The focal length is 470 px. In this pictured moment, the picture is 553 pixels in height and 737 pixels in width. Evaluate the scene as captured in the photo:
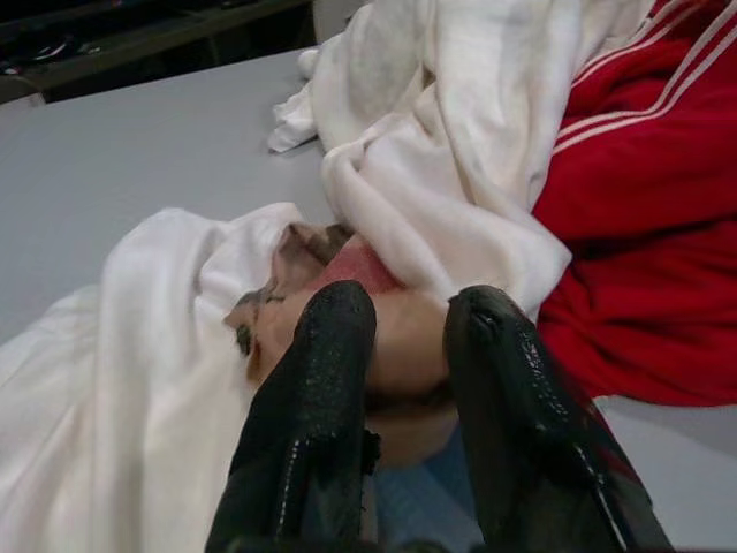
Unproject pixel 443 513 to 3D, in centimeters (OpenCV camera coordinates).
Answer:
(2.2, 7.0, 13.7)

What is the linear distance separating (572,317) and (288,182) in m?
0.221

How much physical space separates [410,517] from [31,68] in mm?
1313

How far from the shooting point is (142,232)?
0.749 feet

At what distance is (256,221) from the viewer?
0.750 feet

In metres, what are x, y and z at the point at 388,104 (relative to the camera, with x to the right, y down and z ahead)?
(0.012, -0.113, 0.307)

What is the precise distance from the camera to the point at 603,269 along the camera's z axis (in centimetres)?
17.0

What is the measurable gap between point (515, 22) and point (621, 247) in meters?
0.125

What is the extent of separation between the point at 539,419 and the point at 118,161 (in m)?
0.416

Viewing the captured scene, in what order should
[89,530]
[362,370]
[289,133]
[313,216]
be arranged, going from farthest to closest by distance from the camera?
[289,133] > [313,216] > [89,530] > [362,370]

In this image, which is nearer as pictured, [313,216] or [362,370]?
[362,370]

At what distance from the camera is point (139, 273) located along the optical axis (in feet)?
0.692

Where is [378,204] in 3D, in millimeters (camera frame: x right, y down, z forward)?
(3, -25, 165)

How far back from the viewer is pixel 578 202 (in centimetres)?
16.8

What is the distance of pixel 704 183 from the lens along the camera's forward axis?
15.0cm

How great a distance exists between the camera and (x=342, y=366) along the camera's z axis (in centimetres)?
7.1

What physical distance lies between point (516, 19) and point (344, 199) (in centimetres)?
13.3

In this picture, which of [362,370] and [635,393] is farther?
[635,393]

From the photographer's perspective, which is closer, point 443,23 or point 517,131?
point 517,131

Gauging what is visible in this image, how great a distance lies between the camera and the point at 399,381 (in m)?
0.109

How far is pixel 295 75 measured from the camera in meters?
0.529

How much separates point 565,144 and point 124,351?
0.627 feet

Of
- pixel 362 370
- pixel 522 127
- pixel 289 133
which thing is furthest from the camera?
pixel 289 133
